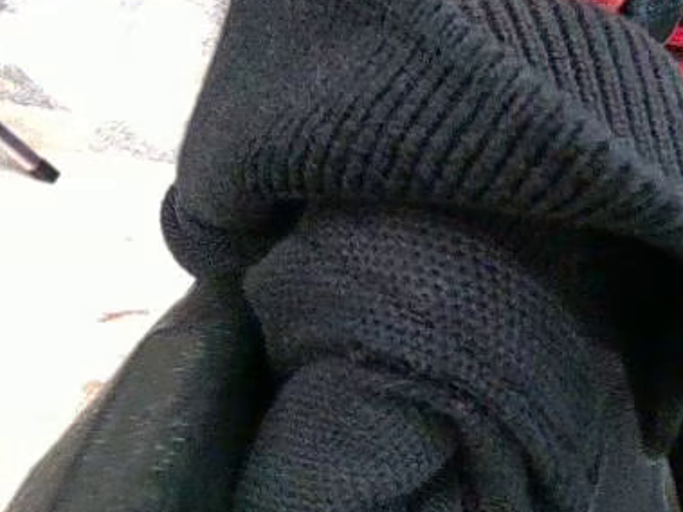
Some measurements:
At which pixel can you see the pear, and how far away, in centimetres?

Not found

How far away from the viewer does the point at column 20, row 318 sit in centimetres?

93.6 centimetres

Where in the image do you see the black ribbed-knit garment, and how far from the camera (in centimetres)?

column 440, row 301, 5.9 centimetres

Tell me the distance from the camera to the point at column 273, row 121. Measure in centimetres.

7.1 centimetres

